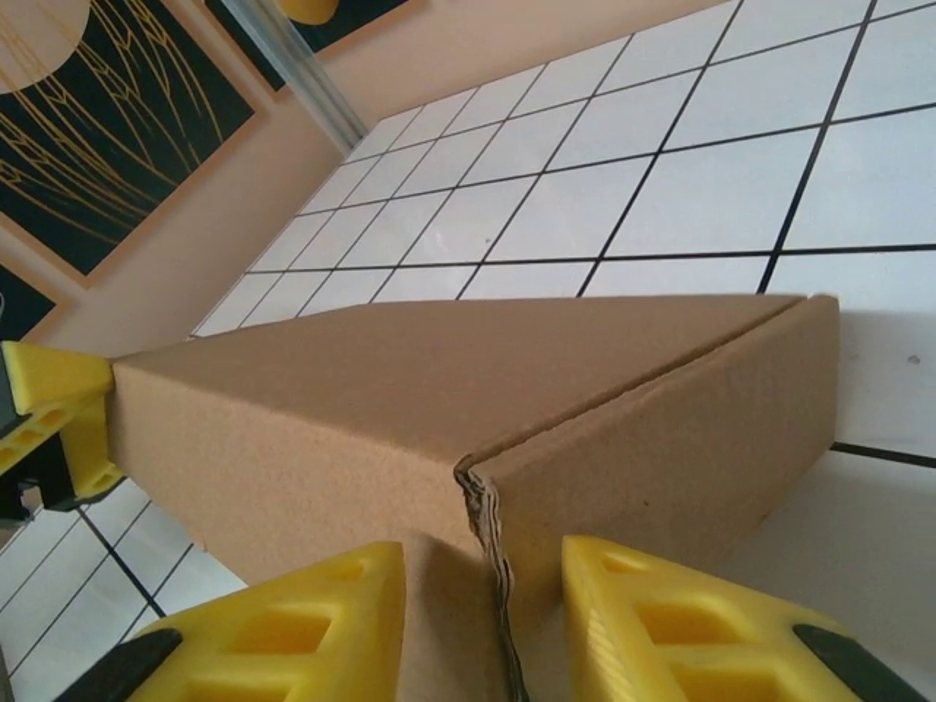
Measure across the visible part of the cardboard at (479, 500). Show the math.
True size ≈ 20.7 cm
Edges: (166, 508), (785, 493)
Size in the image = √((785 - 166)² + (508 - 493)²) = 619 px
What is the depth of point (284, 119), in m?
0.802
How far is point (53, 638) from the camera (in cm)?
40.8
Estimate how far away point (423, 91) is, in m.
0.739
